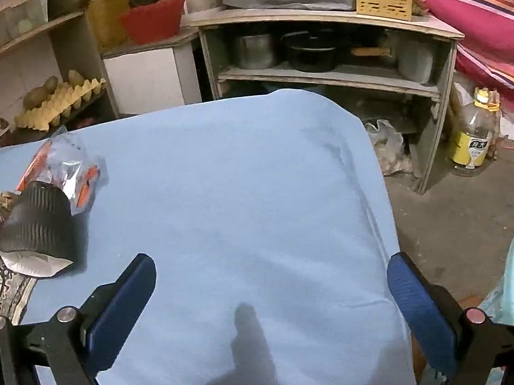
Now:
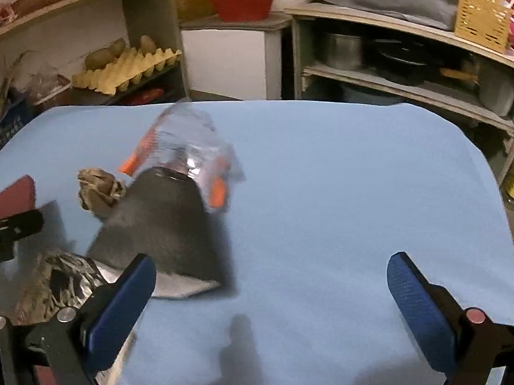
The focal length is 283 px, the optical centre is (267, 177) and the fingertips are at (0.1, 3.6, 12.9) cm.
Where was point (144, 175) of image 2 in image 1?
[27, 188]
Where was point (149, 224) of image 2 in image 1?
[26, 221]
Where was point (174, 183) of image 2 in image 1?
[44, 191]
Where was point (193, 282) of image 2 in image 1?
[58, 263]
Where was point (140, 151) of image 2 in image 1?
[30, 173]
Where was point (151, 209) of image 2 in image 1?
[26, 211]
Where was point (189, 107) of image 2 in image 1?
[66, 133]
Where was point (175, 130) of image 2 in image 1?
[54, 153]
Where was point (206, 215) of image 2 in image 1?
[71, 214]
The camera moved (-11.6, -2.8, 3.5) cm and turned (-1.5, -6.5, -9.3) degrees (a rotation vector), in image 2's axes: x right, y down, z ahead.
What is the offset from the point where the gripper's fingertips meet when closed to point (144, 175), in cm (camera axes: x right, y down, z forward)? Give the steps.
Match in image 1: (27, 188)
Lens distortion: too large to triangulate
Depth by eye ≈ 18.1 cm
Right of the camera ≈ -8.5 cm
Down from the camera ≈ -0.2 cm
From the fingertips = (right, down, depth) − fingertips = (-8.5, -0.2, 18.1) − (0.1, 3.6, 12.9) = (-8.6, -3.8, 5.2) cm
Between the fingers? no
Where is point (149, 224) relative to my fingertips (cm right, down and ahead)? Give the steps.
Match in image 1: (26, 221)
Lens distortion: too large to triangulate
Depth by eye ≈ 15.7 cm
Right of the camera ≈ -7.1 cm
Down from the camera ≈ 2.8 cm
From the fingertips = (right, down, depth) − fingertips = (-7.1, 2.8, 15.7) − (0.1, 3.6, 12.9) = (-7.2, -0.8, 2.8) cm
Between the fingers? no
